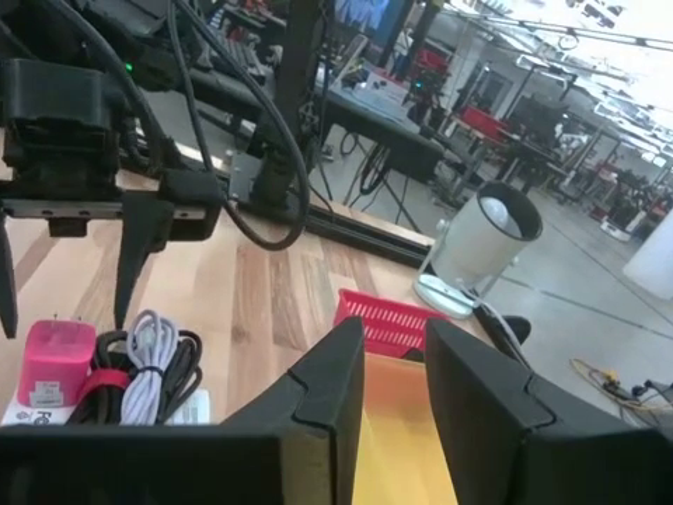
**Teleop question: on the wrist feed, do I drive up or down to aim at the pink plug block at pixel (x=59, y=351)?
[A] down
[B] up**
[A] down

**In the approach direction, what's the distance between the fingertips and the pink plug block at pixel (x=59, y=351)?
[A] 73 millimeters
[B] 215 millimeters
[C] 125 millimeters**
[C] 125 millimeters

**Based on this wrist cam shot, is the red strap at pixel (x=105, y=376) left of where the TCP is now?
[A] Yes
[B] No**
[A] Yes

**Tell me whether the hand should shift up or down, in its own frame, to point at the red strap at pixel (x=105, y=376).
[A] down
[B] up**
[A] down

